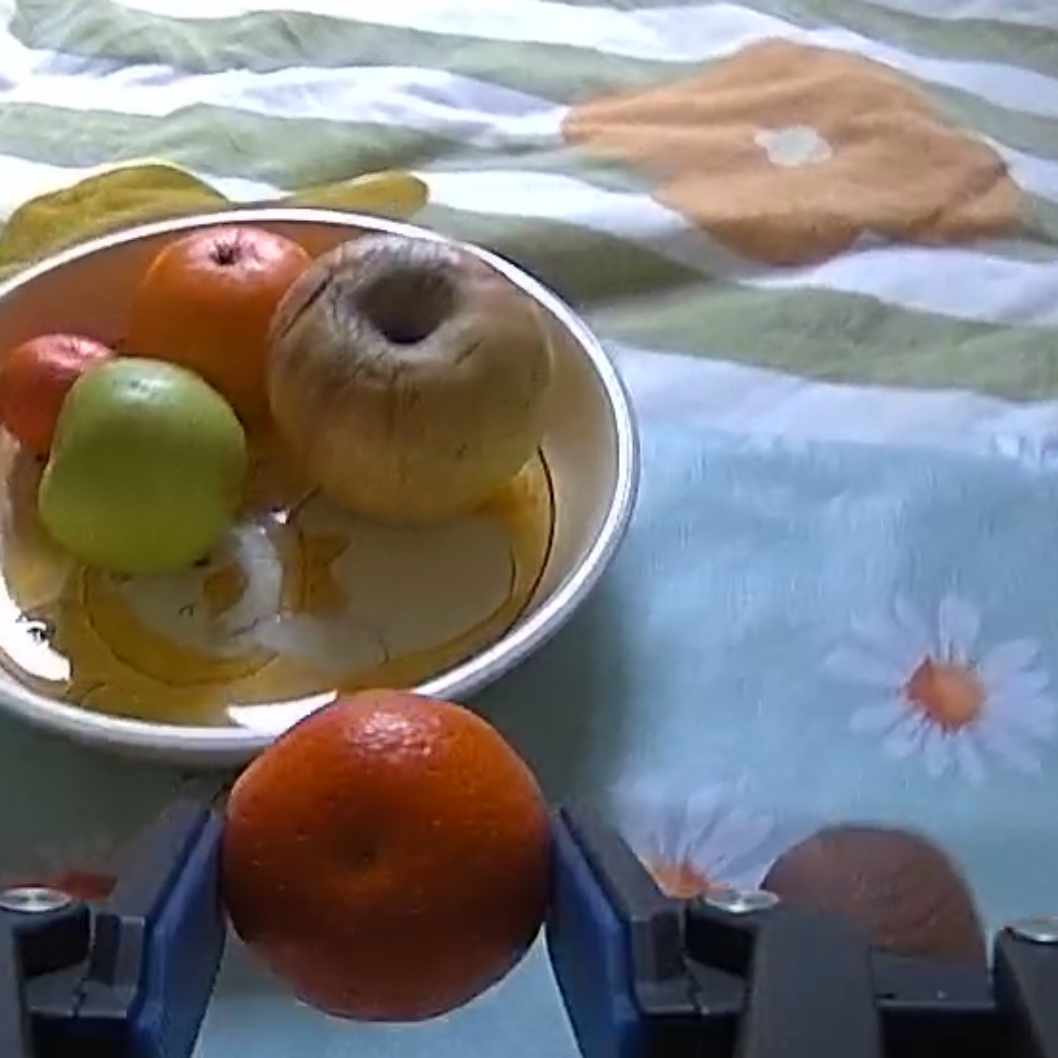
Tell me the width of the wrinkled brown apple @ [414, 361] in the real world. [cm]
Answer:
6.8cm
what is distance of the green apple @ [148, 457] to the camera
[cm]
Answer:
33.8cm
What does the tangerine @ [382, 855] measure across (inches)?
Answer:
1.2in
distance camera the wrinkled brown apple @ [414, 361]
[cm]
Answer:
33.5cm
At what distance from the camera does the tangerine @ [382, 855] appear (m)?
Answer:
0.128m
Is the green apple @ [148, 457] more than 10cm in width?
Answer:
no
